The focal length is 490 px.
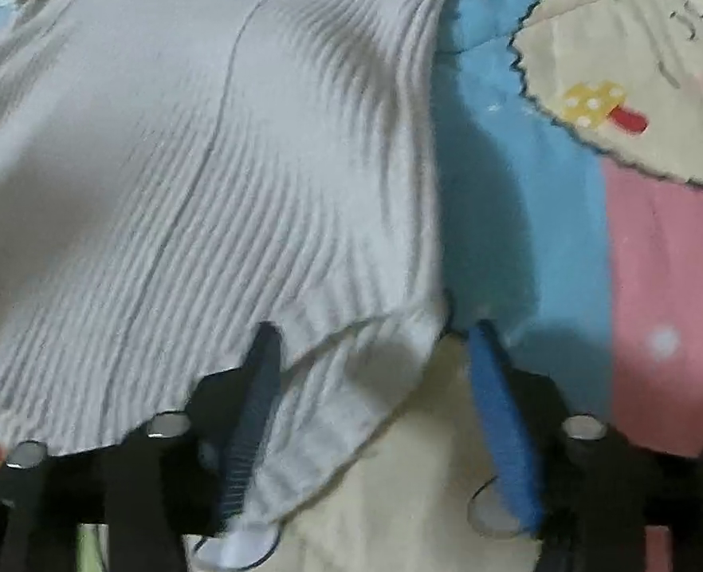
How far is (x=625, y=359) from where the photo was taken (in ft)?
0.418

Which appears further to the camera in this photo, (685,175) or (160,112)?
(160,112)

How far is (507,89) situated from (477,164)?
0.130ft

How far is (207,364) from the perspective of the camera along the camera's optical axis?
151mm

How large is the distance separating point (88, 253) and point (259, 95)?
0.094 meters

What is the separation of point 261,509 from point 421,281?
8.2 cm

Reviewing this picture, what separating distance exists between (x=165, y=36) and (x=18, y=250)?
13.4 cm

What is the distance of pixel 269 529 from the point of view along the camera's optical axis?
129 millimetres

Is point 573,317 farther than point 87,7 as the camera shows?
No

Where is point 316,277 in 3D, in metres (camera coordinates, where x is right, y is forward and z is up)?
(-0.011, 0.154, 0.003)

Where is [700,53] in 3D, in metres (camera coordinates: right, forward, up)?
(0.158, 0.162, 0.098)

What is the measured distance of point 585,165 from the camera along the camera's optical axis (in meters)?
0.155

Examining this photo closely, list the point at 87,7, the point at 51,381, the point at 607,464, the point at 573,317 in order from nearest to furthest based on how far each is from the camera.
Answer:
the point at 607,464, the point at 573,317, the point at 51,381, the point at 87,7

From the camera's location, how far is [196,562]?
0.128 metres

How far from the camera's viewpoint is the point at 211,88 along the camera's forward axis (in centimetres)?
19.7

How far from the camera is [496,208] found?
156mm

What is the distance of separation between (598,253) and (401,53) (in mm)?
110

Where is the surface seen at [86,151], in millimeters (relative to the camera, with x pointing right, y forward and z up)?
(-123, 197, 58)

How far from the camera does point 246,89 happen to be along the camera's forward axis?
0.192 m

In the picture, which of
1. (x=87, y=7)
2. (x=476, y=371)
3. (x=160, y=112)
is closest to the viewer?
(x=476, y=371)

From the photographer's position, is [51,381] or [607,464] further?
[51,381]

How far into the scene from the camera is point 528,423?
0.084 m

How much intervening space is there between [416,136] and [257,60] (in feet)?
0.288
